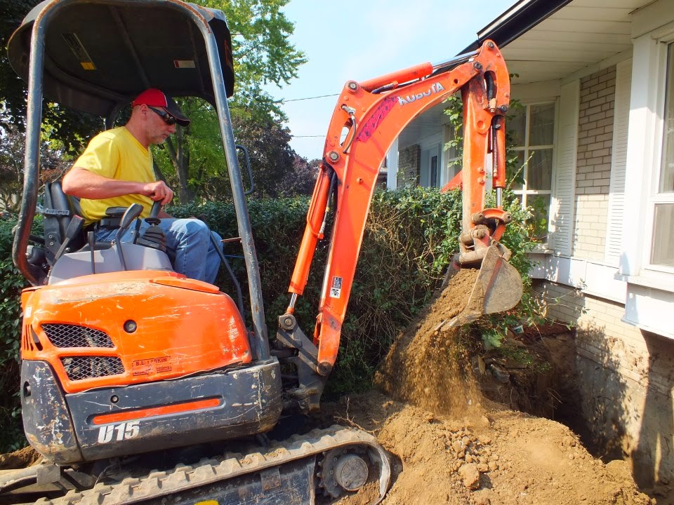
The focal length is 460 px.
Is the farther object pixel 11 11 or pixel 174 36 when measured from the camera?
pixel 11 11

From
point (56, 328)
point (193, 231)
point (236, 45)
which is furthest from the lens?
point (236, 45)

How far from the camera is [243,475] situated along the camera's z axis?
263cm

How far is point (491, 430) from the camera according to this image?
11.8 ft

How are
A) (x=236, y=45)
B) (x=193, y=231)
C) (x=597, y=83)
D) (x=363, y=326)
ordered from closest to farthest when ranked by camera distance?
(x=193, y=231) < (x=363, y=326) < (x=597, y=83) < (x=236, y=45)

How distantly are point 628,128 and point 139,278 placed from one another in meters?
4.64

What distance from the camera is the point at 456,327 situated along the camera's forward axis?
3.50m

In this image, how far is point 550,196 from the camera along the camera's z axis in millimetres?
6340

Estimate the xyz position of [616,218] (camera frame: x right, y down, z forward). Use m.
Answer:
(3.13, -0.38, 5.15)

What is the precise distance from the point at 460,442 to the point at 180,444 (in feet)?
6.04

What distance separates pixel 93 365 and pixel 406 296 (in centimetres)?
307

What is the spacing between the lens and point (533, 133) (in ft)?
21.7

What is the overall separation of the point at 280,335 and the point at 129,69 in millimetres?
2123

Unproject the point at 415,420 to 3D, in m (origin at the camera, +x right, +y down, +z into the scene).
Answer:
(0.56, 1.19, 3.27)

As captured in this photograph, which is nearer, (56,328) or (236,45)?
(56,328)

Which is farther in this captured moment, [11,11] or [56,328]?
[11,11]

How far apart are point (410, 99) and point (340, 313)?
1.58 metres

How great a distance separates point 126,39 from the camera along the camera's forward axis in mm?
2793

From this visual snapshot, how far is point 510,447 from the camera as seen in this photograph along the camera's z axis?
11.0 ft

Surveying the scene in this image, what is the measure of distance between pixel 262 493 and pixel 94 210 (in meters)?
1.93

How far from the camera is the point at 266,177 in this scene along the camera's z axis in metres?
21.0

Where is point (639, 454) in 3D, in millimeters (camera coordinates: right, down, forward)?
(2937, 1957, 4469)

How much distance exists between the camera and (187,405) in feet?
8.04
